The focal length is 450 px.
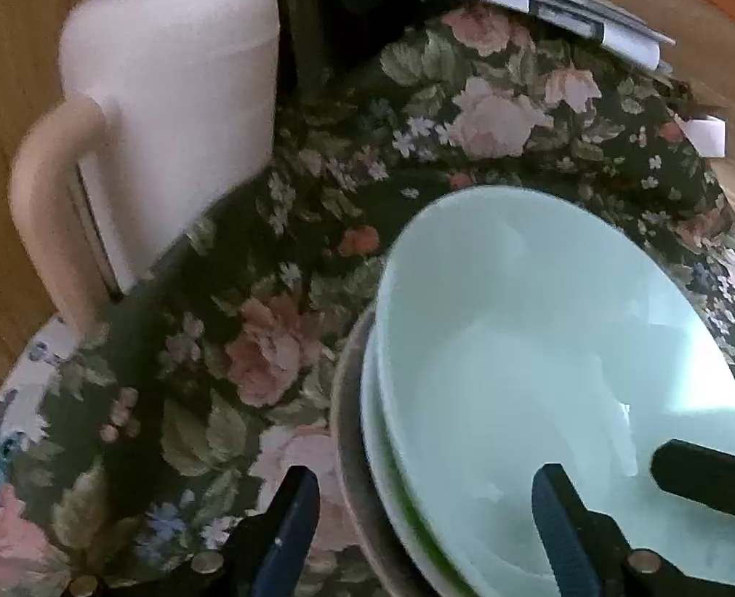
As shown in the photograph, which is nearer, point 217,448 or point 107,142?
point 107,142

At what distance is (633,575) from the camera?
57mm

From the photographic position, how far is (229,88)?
13.1cm

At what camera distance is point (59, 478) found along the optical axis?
0.335 ft

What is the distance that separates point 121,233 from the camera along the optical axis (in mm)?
154

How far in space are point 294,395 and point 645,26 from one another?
0.936ft

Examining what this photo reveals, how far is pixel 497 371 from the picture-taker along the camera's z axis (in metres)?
0.144

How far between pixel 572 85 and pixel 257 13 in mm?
195

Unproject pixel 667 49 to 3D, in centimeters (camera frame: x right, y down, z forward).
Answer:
(25.3, -23.9, 28.8)

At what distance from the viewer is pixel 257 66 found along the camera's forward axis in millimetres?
136

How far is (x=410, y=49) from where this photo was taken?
0.740 ft

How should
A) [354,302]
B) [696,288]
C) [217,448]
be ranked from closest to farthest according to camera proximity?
[217,448]
[354,302]
[696,288]

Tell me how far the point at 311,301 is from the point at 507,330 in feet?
0.335

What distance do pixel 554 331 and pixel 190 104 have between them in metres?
0.148

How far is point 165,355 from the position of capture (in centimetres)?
14.4

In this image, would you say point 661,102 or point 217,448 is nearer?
point 217,448

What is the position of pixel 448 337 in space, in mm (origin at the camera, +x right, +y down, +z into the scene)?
(25, 12, 138)
